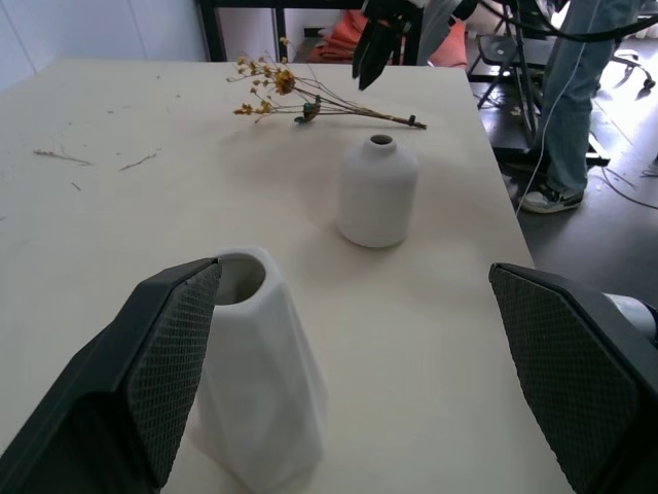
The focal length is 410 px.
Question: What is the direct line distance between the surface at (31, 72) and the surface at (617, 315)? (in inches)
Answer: Approximately 34.9 inches.

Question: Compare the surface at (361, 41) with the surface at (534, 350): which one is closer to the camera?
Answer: The surface at (534, 350).

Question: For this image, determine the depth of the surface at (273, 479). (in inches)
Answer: Approximately 8.5 inches.

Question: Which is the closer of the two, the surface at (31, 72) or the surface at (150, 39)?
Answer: The surface at (31, 72).

